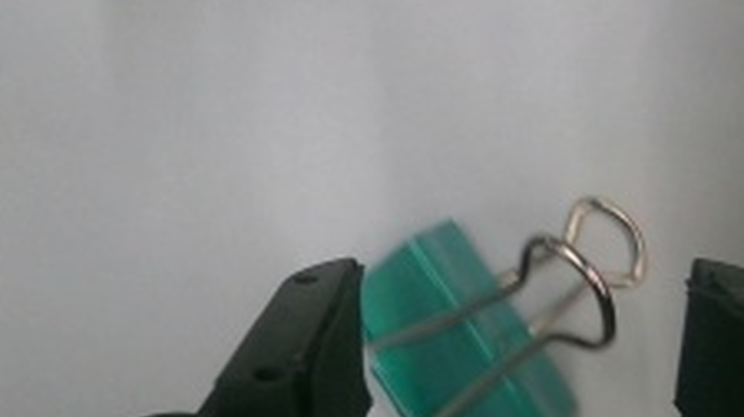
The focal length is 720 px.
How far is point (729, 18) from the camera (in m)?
0.135
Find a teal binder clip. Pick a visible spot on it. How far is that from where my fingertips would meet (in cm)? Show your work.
Where the fingertips would meet: pixel (521, 340), depth: about 11.2 cm
Teal binder clip: pixel (467, 375), depth: about 12.4 cm
Forward = object depth - fingertip depth = 12.4 - 11.2 = 1.2 cm
Right of the fingertips: about -0.8 cm
Down from the fingertips: about 0.7 cm
Distance = sqrt(forward^2 + right^2 + down^2) = sqrt(1.2^2 + (-0.8)^2 + 0.7^2) = 1.6 cm
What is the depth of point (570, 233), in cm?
13.7
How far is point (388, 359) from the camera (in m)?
0.131
